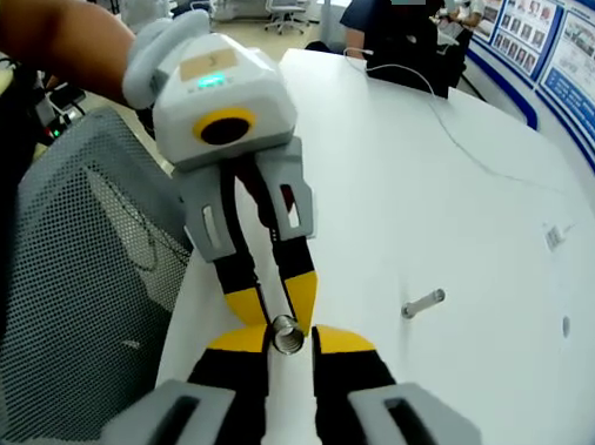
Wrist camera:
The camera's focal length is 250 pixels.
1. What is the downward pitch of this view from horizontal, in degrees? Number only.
58
